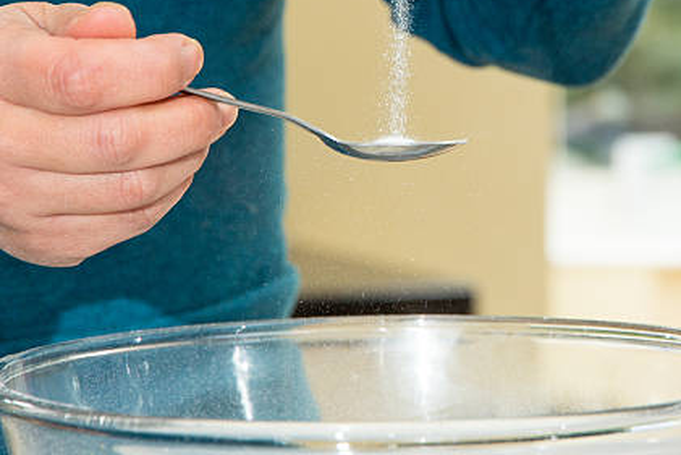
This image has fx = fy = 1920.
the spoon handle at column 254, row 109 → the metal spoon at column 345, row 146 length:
4.5 cm
